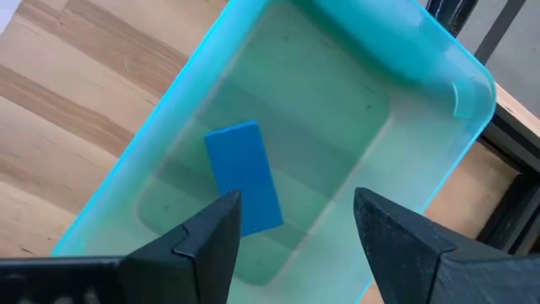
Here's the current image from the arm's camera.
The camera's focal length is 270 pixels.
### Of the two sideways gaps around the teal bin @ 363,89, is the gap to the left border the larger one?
Yes.

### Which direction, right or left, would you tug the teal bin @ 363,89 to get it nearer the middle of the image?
Left.

